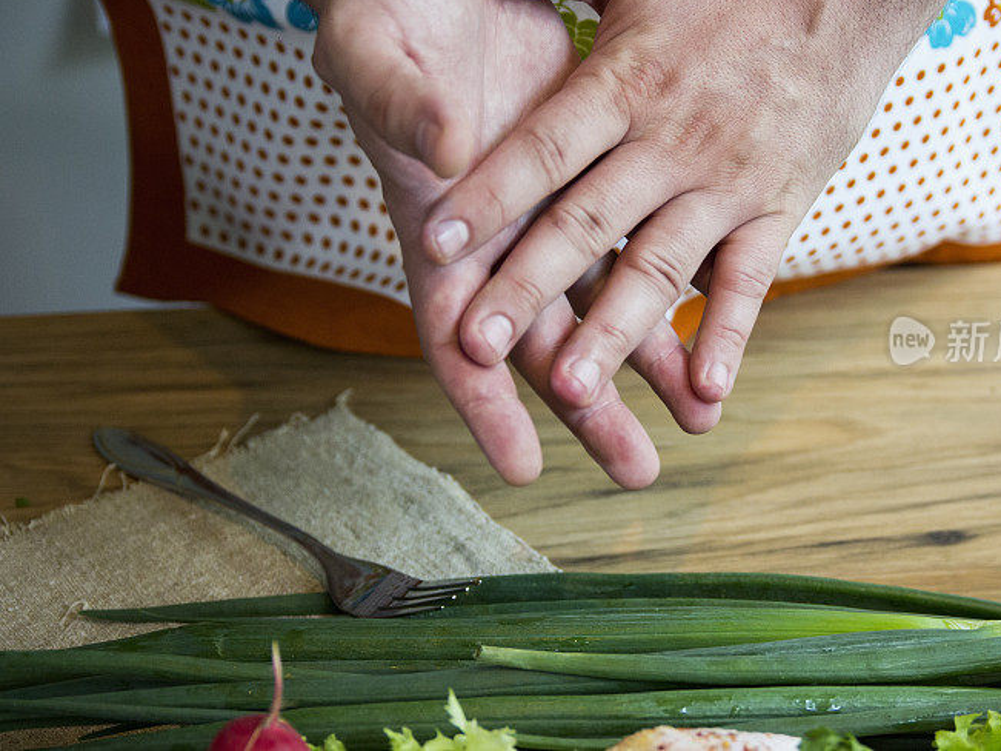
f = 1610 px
camera depth of the fork @ (337, 568) = 26.3 in.
viewer distance to the green onion @ (623, 588) = 25.1 in.
the spot at pixel (146, 111) vs the spot at pixel (91, 610) farther = The spot at pixel (146, 111).
viewer distance to the spot at pixel (239, 233) = 35.5 in.
the spot at pixel (724, 620) distance to camera = 23.2 in.
